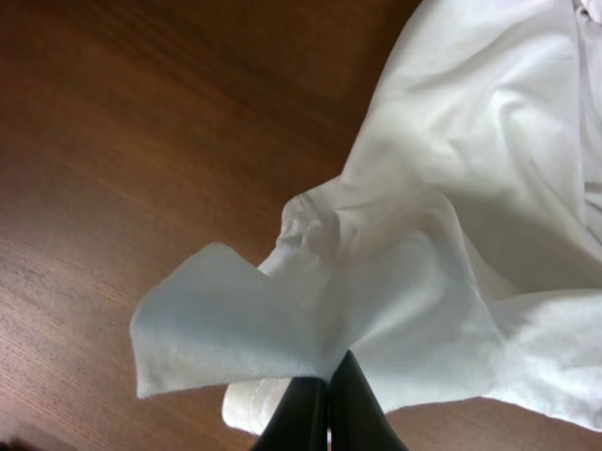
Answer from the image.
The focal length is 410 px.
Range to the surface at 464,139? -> 29.9 cm
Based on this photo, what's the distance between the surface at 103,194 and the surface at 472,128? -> 29.2 cm
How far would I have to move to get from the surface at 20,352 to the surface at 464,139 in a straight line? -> 38.6 cm
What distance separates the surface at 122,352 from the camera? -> 33.3 cm
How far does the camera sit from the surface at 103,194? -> 33.7 cm
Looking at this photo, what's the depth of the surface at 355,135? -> 31.9 cm
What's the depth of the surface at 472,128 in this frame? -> 29.6 cm
